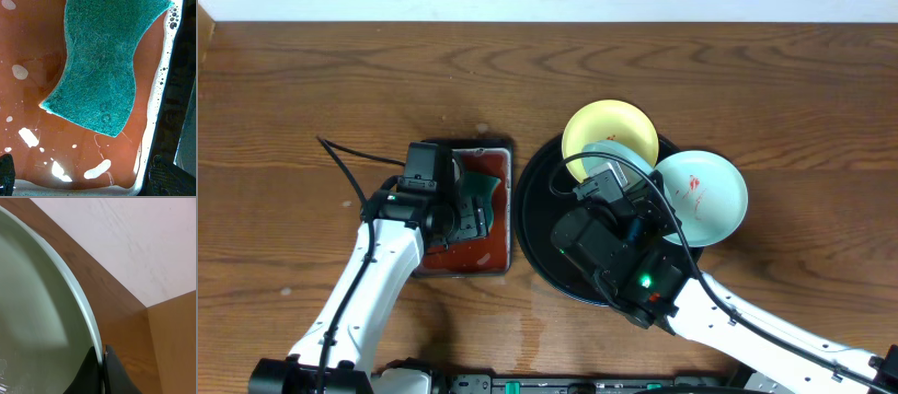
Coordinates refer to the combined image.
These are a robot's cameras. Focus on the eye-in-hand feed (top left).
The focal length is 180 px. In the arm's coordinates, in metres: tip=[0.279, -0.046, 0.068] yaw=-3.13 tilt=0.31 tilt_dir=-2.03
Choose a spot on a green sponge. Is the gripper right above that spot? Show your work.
Green sponge: pixel (112, 61)
Spot straight below the gripper: (70, 124)
Gap right in the image ~ 0.028 m
Gap up in the image ~ 0.055 m
Image right, in the arm's axes = (cos(yaw), sin(yaw)) = (cos(-3.13), sin(-3.13)) = (-1.000, -0.012)
Image up, in the arm's axes = (-sin(yaw), cos(yaw)) = (0.012, -1.000)
Move = gap right * image right + gap up * image up = 0.028 * (-1.000, -0.012) + 0.055 * (0.012, -1.000) = (-0.027, -0.055) m
Target = tip + move = (0.279, -0.046) + (-0.027, -0.055) = (0.252, -0.101) m
Length of the move = sqrt((-0.027)**2 + (-0.055)**2) = 0.061 m
Lined up (within 0.02 m)? 0.061 >= 0.02, so no
